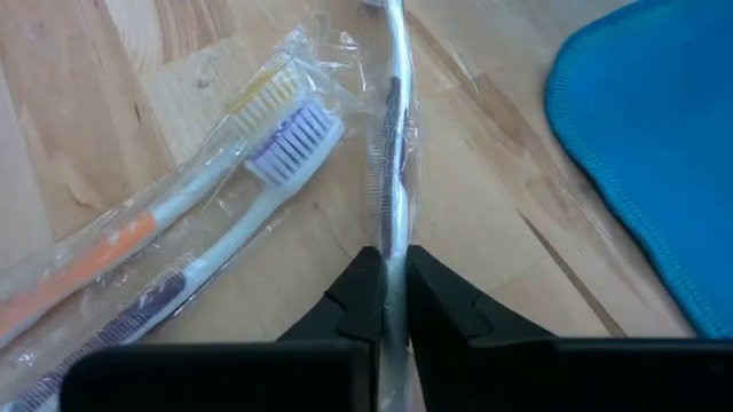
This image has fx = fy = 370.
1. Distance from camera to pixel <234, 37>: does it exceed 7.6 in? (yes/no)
No.
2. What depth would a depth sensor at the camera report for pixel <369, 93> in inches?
From the lens, pixel <369, 93> is about 5.1 in away.
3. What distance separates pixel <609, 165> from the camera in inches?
Looking through the camera, pixel <609, 165> is about 4.6 in away.
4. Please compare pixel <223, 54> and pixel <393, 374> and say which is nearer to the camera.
Between pixel <223, 54> and pixel <393, 374>, the one more in the foreground is pixel <393, 374>.
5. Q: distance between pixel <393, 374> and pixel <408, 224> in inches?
Pixel <393, 374> and pixel <408, 224> are 1.6 in apart.
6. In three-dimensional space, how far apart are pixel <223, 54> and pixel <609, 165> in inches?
The 3D distance between pixel <223, 54> and pixel <609, 165> comes to 5.4 in.
